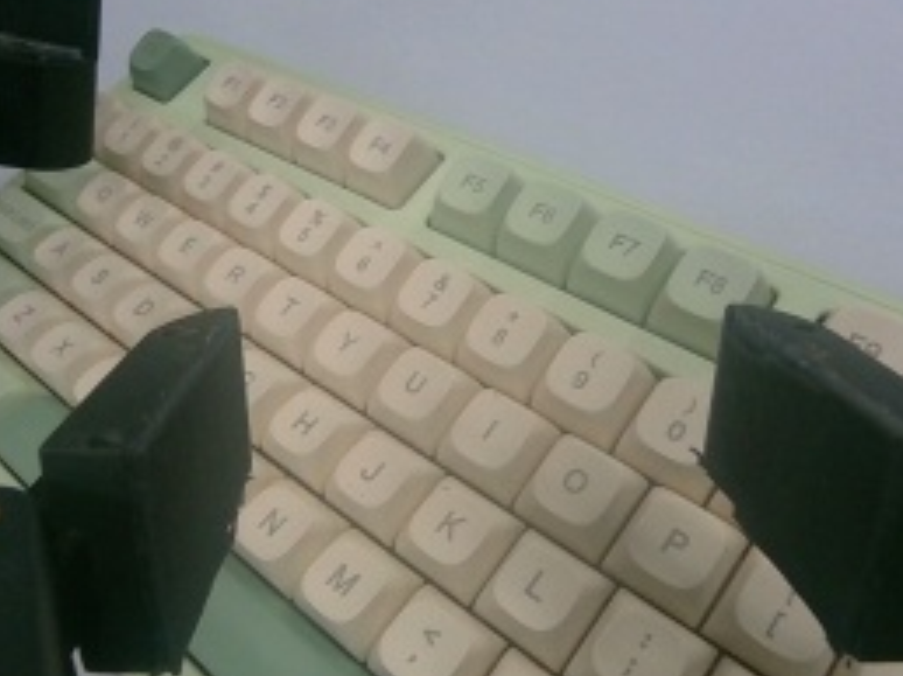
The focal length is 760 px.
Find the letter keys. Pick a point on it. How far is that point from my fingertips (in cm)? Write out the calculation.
Where the fingertips would meet: pixel (486, 408), depth ≈ 11.2 cm
Letter keys: pixel (456, 523), depth ≈ 13.5 cm
Ahead = object depth − fingertip depth = 13.5 − 11.2 = 2.3 cm
Right of the fingertips ≈ -0.3 cm
Down from the fingertips ≈ 2.2 cm
Straight-line distance = √(ahead² + right² + down²) = √(2.3² + (-0.3)² + 2.2²) = 3.2 cm
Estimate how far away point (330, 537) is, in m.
0.14
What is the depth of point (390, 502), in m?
0.14
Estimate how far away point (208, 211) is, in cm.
19.3
